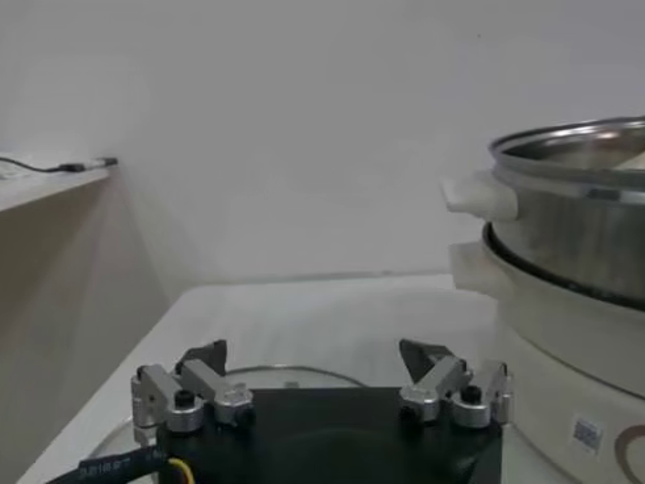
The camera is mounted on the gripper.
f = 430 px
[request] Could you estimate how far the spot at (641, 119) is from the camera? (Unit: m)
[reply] 0.419 meters.
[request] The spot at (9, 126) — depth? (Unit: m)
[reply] 0.655 meters.
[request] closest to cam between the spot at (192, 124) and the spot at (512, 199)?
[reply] The spot at (512, 199).
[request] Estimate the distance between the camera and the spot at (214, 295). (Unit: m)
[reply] 0.658 meters.
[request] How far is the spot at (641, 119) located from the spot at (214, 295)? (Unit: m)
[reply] 0.556 meters.
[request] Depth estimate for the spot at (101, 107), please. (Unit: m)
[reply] 0.634 meters.
